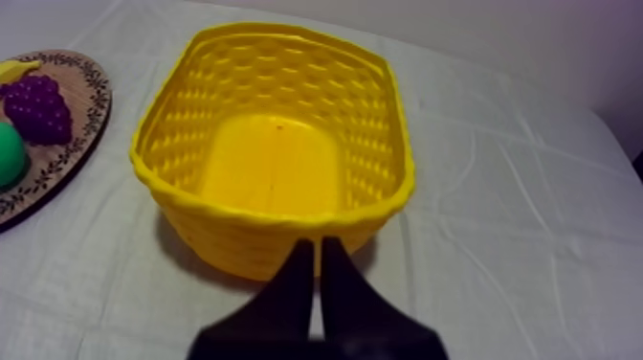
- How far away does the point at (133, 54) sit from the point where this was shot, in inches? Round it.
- Depth: 17 inches.
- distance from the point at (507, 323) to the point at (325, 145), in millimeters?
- Roughly 255 millimeters in a straight line.
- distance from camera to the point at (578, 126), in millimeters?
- Roughly 607 millimeters from the viewpoint.
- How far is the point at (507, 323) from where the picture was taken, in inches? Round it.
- 12 inches from the camera.
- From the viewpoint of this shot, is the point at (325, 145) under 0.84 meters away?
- yes
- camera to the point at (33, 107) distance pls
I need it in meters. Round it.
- About 0.28 meters from the camera.
